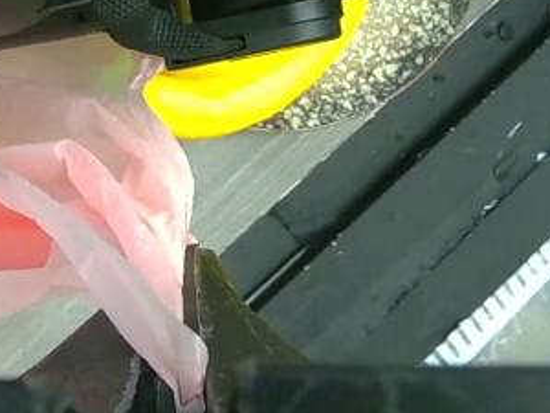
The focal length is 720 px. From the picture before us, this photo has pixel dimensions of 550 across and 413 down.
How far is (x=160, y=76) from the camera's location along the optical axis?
1.144ft

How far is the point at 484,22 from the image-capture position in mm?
492

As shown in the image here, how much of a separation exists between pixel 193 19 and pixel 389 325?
305mm

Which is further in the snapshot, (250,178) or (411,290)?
(411,290)

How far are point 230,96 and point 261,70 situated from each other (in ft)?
0.07

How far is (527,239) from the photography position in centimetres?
50.0

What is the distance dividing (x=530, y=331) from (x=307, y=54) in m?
0.26

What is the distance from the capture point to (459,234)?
0.48m

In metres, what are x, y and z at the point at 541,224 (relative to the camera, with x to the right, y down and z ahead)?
(0.176, 0.011, 0.503)

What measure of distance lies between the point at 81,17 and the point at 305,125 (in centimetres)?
21.8

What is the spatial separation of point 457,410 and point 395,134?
0.45m

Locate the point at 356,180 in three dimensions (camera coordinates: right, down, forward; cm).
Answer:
(5.0, -1.7, 46.5)

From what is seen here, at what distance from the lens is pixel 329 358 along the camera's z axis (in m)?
0.45

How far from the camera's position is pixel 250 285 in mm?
448

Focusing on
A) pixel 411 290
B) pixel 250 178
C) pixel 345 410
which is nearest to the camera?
pixel 345 410

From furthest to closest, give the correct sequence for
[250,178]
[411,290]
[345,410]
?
[411,290]
[250,178]
[345,410]

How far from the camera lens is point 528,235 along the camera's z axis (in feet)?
1.64

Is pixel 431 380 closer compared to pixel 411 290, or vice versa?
pixel 431 380

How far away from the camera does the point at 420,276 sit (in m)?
0.47

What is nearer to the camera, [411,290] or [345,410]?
[345,410]

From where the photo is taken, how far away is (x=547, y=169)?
50.0 centimetres

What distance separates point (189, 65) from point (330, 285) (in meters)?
0.26

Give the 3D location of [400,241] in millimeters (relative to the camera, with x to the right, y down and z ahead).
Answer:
(77, 21, 466)
